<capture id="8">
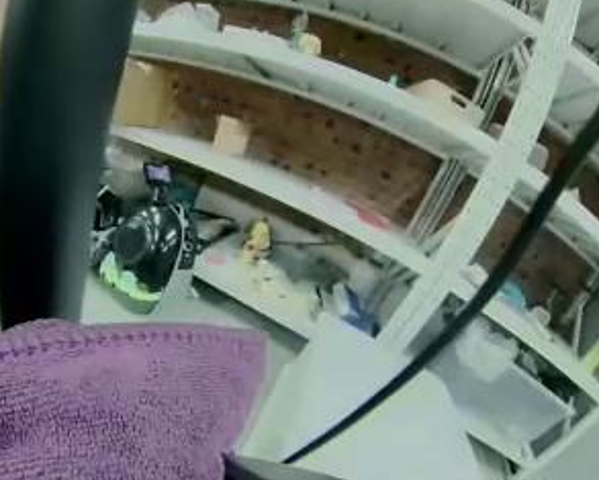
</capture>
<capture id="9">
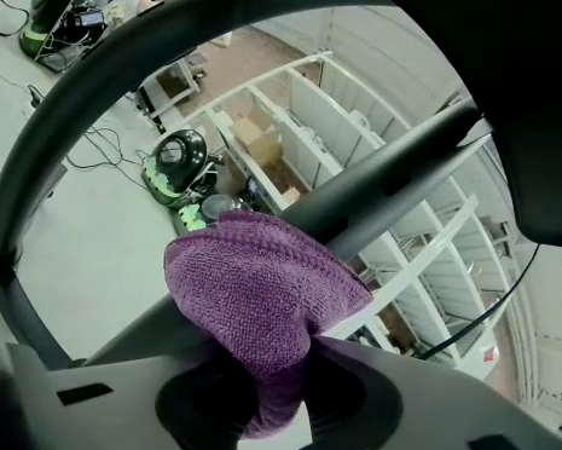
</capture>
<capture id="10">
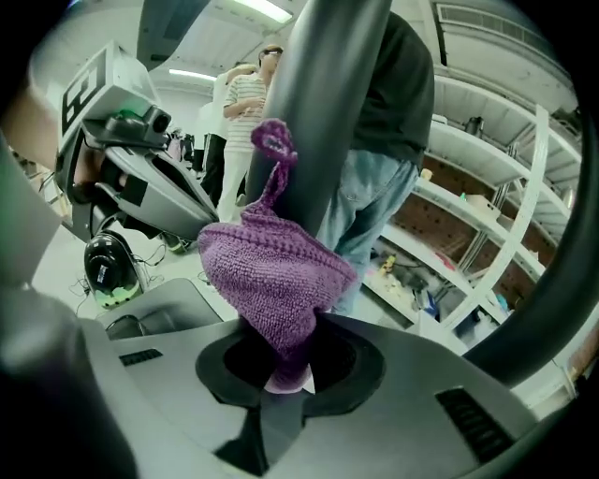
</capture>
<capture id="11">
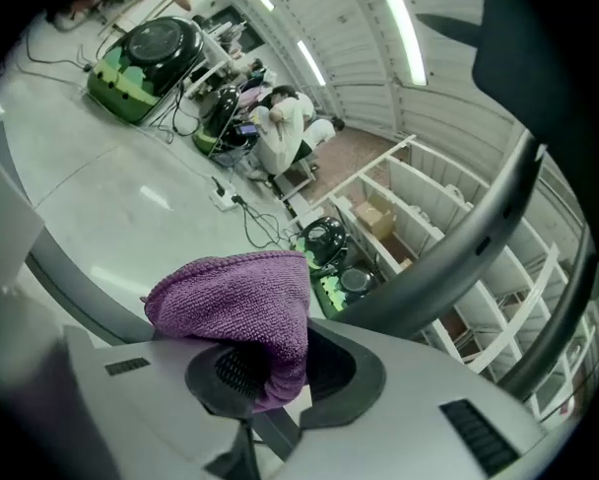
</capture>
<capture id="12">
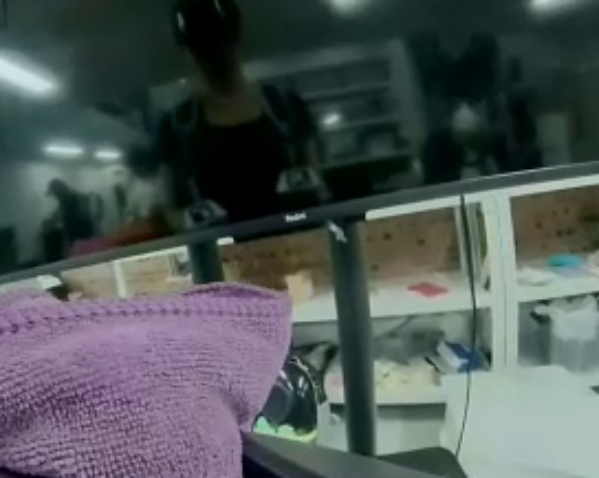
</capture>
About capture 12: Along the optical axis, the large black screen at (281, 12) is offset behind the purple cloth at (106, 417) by 27.4 centimetres.
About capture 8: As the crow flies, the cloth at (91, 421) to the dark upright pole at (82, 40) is 11.8 centimetres.
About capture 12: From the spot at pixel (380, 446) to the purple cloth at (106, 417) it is 159.4 centimetres.
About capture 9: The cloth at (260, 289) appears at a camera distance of 7.9 centimetres.
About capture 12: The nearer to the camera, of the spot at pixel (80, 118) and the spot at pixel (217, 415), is the spot at pixel (217, 415).
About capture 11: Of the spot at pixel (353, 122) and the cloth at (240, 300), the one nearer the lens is the cloth at (240, 300).
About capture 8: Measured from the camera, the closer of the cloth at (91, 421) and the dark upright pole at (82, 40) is the cloth.
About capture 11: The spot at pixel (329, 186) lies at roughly 261.0 centimetres from the camera.
